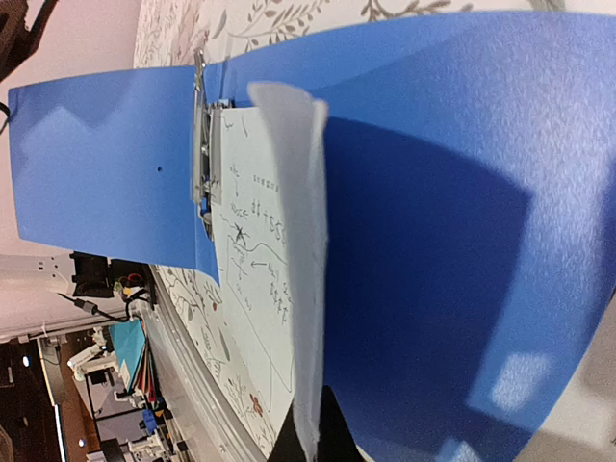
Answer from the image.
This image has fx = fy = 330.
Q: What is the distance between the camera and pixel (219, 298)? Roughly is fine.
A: I'd say 9 in.
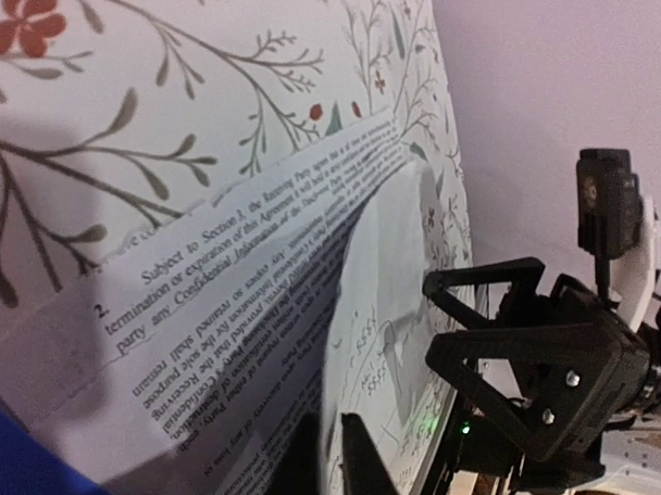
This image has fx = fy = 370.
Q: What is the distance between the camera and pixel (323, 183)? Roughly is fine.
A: I'd say 5 in.
